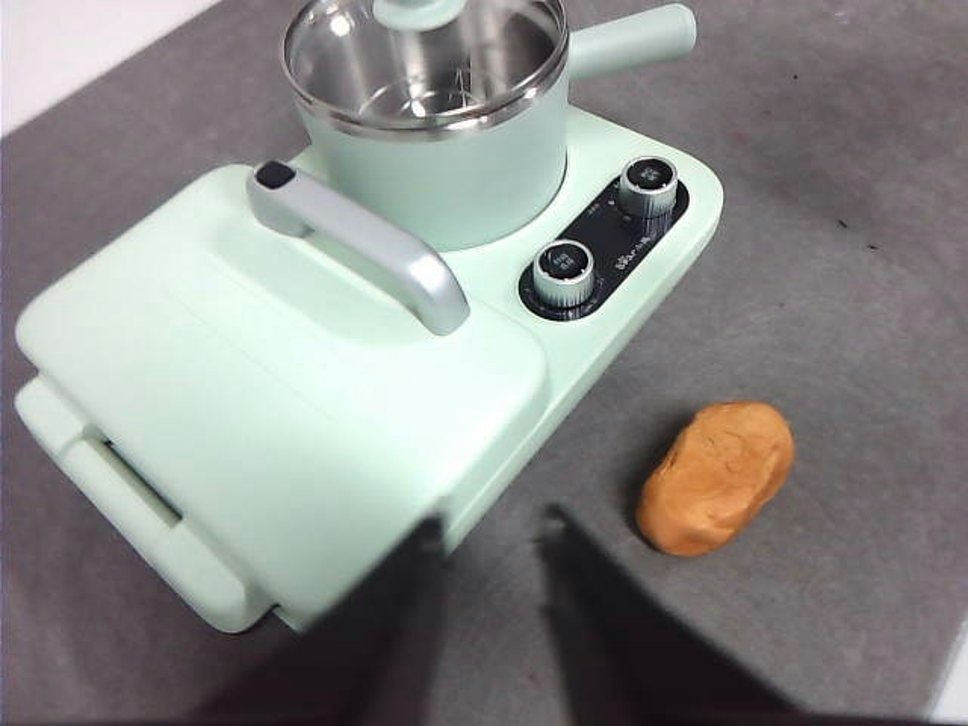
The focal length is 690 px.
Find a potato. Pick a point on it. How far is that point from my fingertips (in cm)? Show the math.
Where the fingertips would meet: pixel (500, 528), depth ≈ 12.3 cm
Potato: pixel (717, 475), depth ≈ 32.9 cm
Ahead = object depth - fingertip depth = 32.9 - 12.3 = 20.6 cm
Right of the fingertips ≈ 10.5 cm
Down from the fingertips ≈ 2.4 cm
Straight-line distance = √(ahead² + right² + down²) = √(20.6² + 10.5² + 2.4²) = 23.2 cm
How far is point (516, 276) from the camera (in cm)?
38.8
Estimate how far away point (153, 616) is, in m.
0.360
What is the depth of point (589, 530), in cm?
36.5
